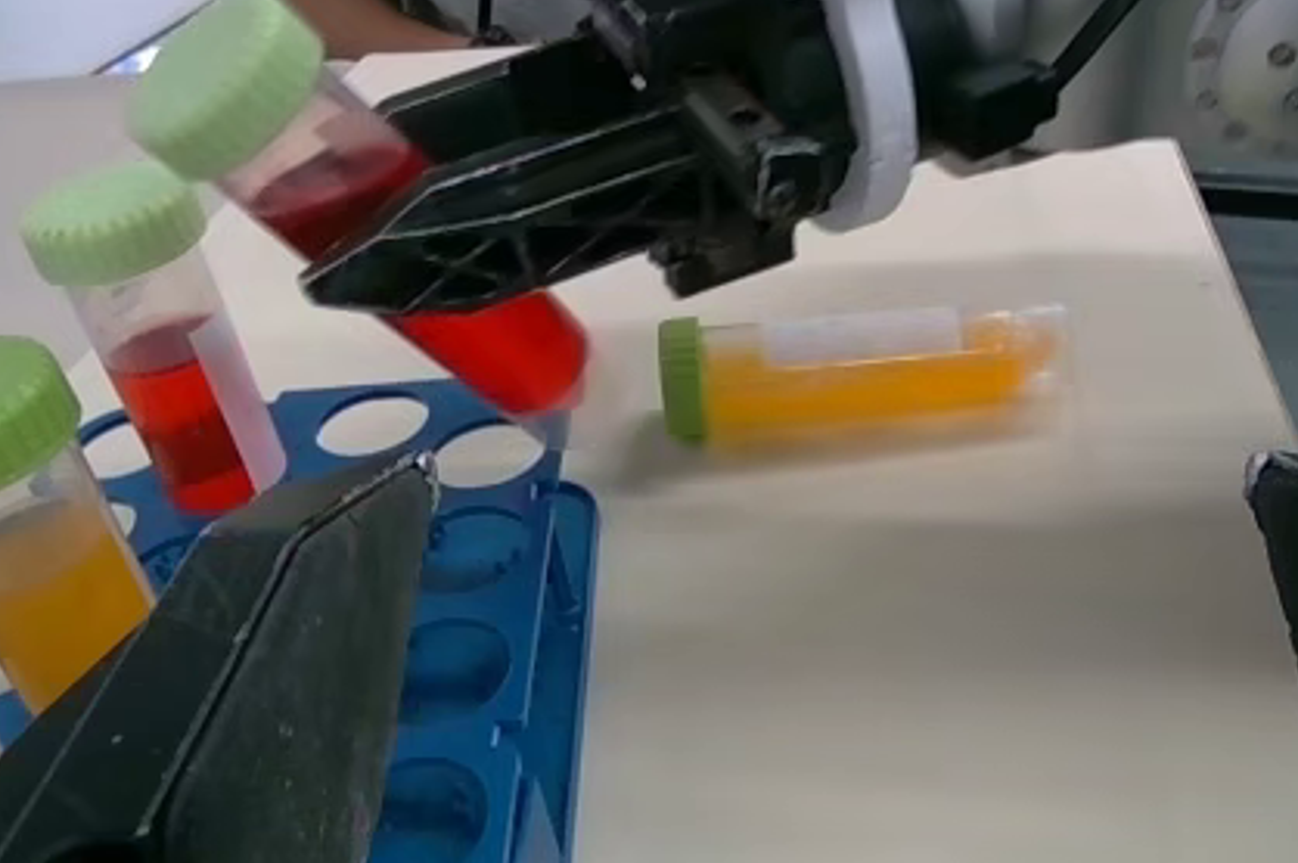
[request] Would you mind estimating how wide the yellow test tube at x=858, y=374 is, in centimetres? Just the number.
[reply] 4
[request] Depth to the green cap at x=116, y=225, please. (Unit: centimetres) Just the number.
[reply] 25
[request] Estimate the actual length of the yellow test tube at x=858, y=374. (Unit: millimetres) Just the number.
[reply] 113
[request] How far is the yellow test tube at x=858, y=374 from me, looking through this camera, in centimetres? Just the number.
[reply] 35
